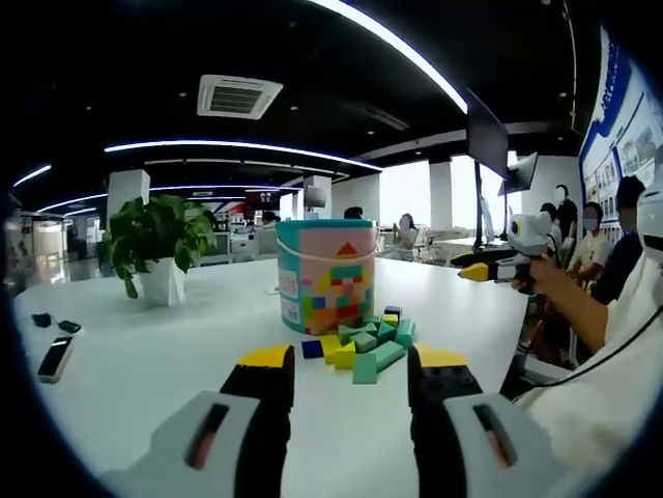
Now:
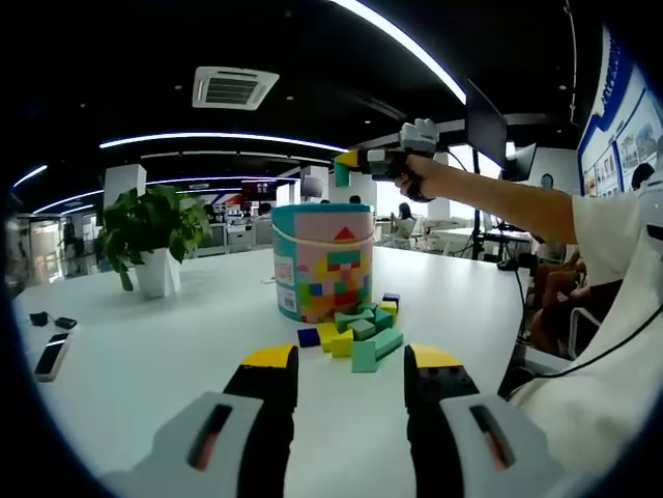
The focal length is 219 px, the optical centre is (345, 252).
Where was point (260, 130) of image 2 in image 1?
[264, 139]
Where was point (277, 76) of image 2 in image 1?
[280, 86]
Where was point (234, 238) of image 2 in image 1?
[237, 246]
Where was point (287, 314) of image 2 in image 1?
[291, 326]
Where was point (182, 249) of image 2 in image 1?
[187, 259]
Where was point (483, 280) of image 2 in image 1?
[484, 291]
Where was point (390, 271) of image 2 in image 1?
[392, 283]
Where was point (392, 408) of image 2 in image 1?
[392, 418]
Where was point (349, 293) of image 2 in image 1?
[351, 306]
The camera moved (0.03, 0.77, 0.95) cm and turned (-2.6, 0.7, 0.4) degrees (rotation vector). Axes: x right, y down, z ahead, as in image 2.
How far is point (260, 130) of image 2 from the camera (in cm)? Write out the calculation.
In image 1: (264, 139)
Lens distortion: too large to triangulate
Depth by eye ≈ 371.1 cm
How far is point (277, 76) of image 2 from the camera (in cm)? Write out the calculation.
In image 1: (280, 86)
Lens distortion: too large to triangulate
Depth by eye ≈ 168.7 cm
